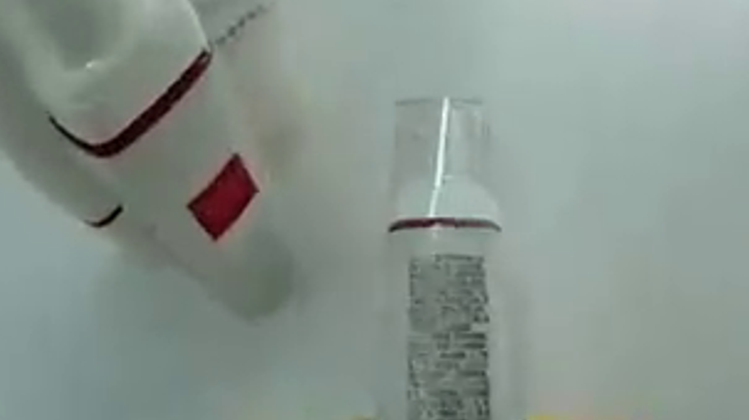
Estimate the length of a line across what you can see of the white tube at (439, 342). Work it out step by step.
Actual size ≈ 2.5 cm
Opposite edges: (389, 342), (507, 342)
Size in pixels = 507 - 389 = 118 px
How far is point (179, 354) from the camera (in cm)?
13.0
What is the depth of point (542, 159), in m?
0.167
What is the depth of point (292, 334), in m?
0.135
